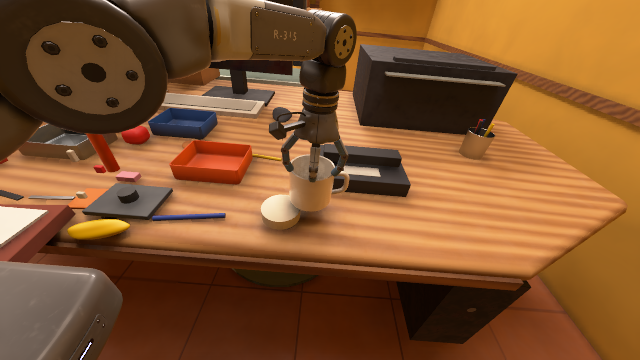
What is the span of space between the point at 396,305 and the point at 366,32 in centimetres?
329.1

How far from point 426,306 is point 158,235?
871 millimetres

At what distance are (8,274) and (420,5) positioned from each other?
3.910 metres

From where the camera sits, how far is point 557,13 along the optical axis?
135.7 centimetres

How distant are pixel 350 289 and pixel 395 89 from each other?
3.179 ft

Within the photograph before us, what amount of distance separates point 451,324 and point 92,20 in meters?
1.122

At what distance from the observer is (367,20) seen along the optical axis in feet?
10.044

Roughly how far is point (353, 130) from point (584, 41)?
1.353 meters

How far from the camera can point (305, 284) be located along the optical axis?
46.86 inches

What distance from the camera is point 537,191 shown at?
0.718 meters

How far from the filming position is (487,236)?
0.552 meters

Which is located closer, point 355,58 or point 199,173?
point 199,173

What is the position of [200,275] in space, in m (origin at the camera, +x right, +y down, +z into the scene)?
(-0.612, 0.489, 1.186)

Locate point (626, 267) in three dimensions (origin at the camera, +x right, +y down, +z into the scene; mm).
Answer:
(1283, 366, 970)

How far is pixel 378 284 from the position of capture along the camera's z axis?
1.221 meters

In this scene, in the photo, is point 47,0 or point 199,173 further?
point 199,173

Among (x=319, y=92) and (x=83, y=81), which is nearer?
(x=83, y=81)

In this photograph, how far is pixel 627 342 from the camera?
0.948 meters

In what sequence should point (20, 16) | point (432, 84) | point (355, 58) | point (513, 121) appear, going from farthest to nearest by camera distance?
point (355, 58) → point (513, 121) → point (432, 84) → point (20, 16)

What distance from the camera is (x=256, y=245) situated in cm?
48.7

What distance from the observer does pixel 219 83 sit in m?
1.344

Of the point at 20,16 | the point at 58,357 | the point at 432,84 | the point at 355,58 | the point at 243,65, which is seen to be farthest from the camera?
the point at 355,58

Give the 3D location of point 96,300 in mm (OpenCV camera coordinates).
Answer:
(-271, 146, 281)
